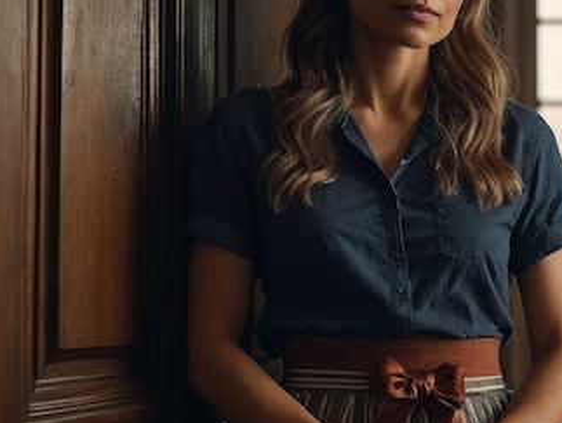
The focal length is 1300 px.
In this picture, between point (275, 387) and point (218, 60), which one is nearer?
point (275, 387)

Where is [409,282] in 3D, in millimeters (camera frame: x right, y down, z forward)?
(153, 85, 1545)

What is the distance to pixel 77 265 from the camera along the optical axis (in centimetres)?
150

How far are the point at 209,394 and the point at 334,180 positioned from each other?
0.29m

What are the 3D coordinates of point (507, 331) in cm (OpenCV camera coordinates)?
(29, 15, 166)

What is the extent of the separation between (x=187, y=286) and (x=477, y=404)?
408 millimetres

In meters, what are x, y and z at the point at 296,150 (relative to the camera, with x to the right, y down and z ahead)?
(0.02, -0.07, 1.58)

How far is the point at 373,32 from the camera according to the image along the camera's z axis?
168 centimetres

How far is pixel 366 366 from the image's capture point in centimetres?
155

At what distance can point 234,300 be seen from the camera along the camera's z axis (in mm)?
1590

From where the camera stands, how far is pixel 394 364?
59.7 inches

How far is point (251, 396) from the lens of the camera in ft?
4.93

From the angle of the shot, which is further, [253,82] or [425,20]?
[253,82]

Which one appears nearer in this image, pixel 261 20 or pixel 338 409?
pixel 338 409

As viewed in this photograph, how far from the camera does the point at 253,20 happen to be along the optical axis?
76.3 inches

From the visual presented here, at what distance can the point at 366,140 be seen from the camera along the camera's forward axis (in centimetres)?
162

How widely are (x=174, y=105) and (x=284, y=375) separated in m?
0.38

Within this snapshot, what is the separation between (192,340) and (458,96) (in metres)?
0.46

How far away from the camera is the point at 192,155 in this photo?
5.67ft

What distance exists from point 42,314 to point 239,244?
0.26 m

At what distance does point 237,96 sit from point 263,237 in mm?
192
